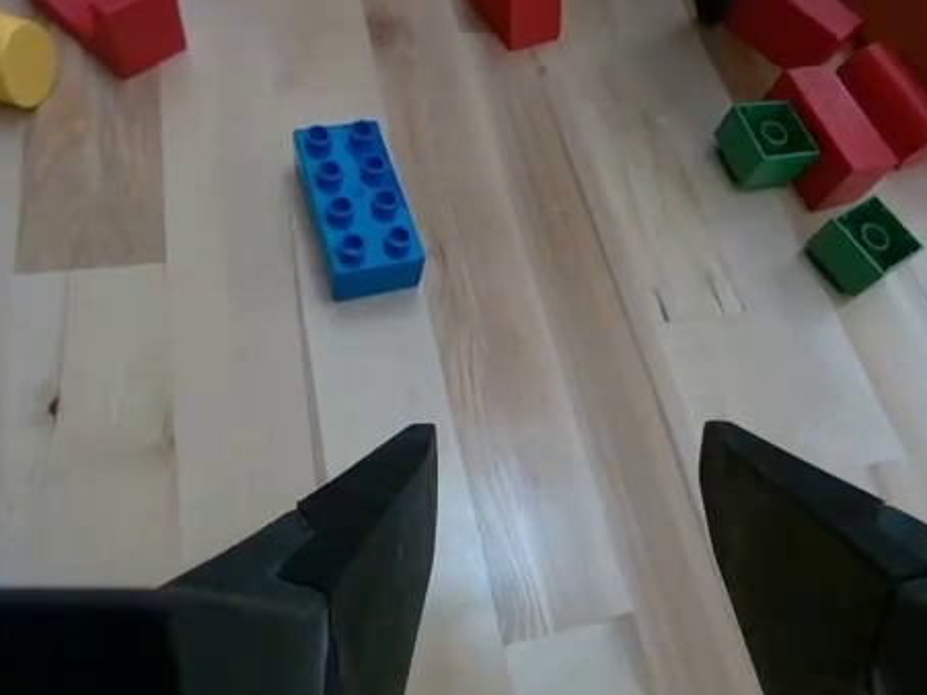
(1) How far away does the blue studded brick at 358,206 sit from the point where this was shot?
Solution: Approximately 9 inches.
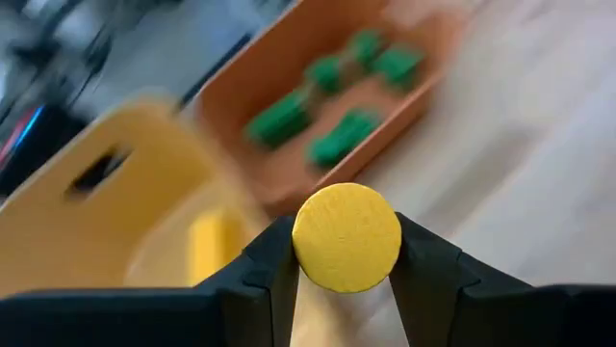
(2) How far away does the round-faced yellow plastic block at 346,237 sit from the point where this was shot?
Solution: Approximately 3 inches.
